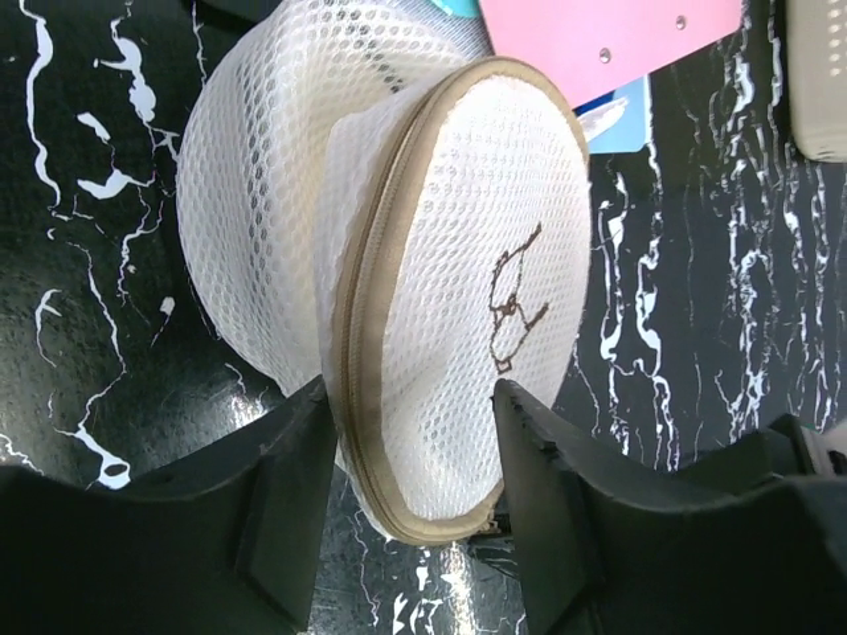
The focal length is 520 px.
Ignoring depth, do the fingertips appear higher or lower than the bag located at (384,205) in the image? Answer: lower
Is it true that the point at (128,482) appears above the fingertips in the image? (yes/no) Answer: no
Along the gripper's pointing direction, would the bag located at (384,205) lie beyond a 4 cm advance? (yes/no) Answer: no
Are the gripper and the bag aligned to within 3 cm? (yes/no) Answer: no
